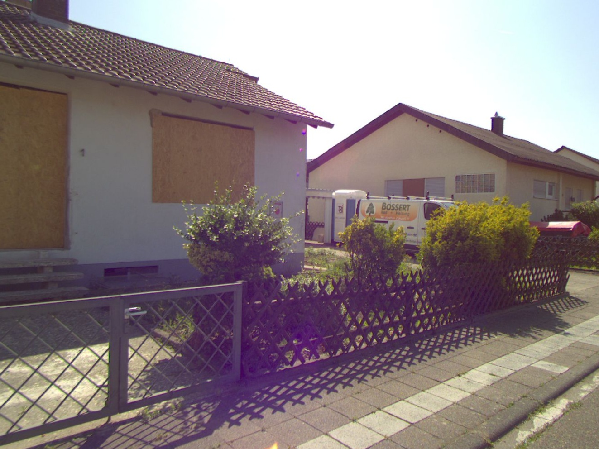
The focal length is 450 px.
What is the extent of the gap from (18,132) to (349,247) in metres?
5.64

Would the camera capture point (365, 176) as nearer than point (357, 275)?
No

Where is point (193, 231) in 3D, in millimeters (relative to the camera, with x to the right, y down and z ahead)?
(-1161, 79, 4876)

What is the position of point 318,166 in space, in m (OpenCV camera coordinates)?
(1.07, -3.26, 26.30)

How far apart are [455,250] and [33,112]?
7128 mm

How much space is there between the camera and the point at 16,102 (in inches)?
272

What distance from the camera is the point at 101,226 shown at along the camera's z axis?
24.9 feet

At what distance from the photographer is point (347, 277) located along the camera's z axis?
337 inches

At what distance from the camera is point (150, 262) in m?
8.17

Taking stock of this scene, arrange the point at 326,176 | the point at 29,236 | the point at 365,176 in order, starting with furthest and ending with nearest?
the point at 326,176, the point at 365,176, the point at 29,236

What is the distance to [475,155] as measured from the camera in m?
19.2

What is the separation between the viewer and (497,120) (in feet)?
86.9

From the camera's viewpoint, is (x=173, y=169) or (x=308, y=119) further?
(x=308, y=119)

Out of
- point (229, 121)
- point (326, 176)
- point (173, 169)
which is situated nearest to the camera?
point (173, 169)

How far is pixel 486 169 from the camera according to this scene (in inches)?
762

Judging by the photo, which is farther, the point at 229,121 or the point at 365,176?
the point at 365,176

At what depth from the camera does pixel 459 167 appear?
19.7 metres

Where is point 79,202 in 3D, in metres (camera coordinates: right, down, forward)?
(-3.63, -0.35, 7.33)

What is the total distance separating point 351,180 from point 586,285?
49.7 ft

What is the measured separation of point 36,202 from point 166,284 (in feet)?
8.00

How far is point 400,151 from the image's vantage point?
2205cm

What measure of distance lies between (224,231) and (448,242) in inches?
171

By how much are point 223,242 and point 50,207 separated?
419cm
